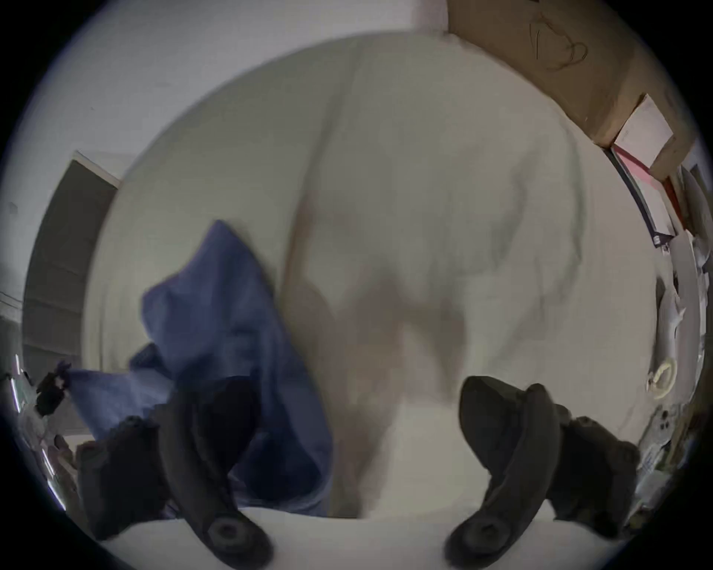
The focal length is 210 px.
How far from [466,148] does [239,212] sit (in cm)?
19.0

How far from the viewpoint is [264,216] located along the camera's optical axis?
0.465ft

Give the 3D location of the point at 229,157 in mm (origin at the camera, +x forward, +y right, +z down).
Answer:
(175, -138, -140)

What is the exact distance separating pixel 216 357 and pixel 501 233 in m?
0.21

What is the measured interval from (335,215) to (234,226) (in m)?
0.08

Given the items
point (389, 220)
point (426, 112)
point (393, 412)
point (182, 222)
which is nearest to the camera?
point (393, 412)

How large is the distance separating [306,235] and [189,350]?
0.13 m

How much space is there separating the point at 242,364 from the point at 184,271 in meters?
0.10

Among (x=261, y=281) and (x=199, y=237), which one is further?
(x=199, y=237)

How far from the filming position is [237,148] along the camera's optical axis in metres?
0.18

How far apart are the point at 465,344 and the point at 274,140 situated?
233mm

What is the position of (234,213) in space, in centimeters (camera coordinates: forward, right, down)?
(14.9, -10.0, -5.9)

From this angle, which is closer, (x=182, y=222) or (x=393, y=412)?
(x=393, y=412)

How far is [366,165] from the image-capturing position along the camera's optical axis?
13.8 cm

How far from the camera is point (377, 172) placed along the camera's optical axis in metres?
0.13

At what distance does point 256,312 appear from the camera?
0.12 m

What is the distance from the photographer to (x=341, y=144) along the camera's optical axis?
148 mm

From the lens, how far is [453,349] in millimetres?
101

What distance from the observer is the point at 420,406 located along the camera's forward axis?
9.7 centimetres

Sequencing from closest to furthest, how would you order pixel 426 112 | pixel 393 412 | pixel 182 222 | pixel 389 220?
pixel 393 412 → pixel 389 220 → pixel 426 112 → pixel 182 222

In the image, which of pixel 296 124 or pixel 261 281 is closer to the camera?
pixel 261 281

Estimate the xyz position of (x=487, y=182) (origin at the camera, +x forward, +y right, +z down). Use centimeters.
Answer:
(12.0, 9.3, -7.4)

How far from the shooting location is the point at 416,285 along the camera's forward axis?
0.11 metres
